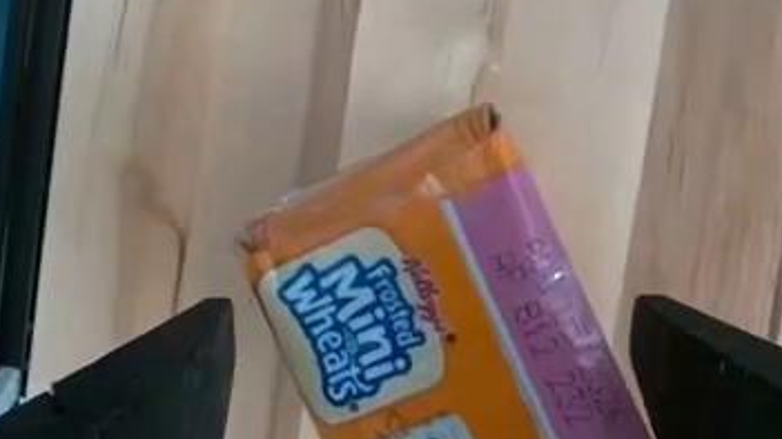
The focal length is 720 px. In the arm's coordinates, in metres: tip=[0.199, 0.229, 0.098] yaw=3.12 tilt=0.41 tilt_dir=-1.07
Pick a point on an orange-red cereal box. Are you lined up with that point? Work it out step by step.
Orange-red cereal box: pixel (475, 384)
Where the gripper would land: (441, 324)
Gap right in the picture ≈ 0.006 m
Gap up in the picture ≈ -0.005 m
Picture right, in the arm's axes = (cos(yaw), sin(yaw)) = (cos(3.12), sin(3.12)) = (-1.000, 0.022)
Picture up, in the arm's axes = (-sin(yaw), cos(yaw)) = (-0.022, -1.000)
Move = gap right × picture right + gap up × picture up = 0.006 × (-1.000, 0.022) + (-0.005) × (-0.022, -1.000) = (-0.006, 0.005) m
New position = tip + move = (0.199, 0.229) + (-0.006, 0.005) = (0.193, 0.234) m
Length of the move = √((-0.006)² + 0.005²) = 0.008 m
Lined up (within 0.02 m)? 0.008 < 0.02, so yes
